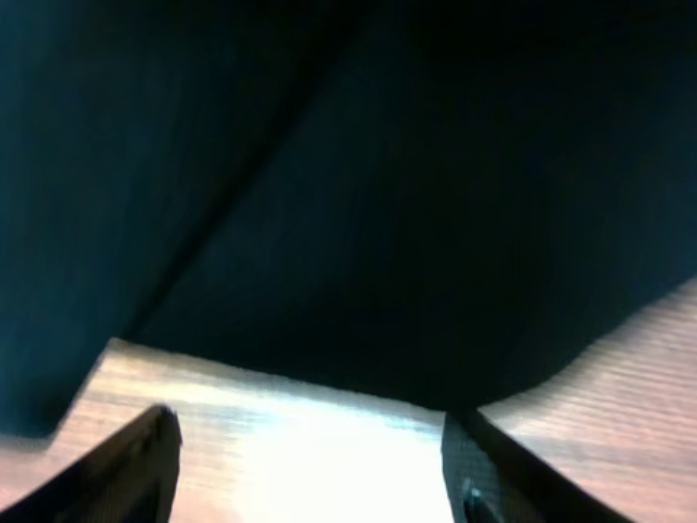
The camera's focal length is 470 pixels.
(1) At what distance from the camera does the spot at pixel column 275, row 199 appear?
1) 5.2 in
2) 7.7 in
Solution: 1
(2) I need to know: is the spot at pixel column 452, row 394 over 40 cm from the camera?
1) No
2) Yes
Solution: 1
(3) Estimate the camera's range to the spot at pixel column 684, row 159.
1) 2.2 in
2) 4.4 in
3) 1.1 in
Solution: 2
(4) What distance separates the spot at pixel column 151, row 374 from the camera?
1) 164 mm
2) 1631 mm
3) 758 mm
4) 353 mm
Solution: 1
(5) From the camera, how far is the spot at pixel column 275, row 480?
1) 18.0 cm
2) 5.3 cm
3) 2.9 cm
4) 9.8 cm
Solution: 1
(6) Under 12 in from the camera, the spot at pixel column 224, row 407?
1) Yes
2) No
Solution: 1
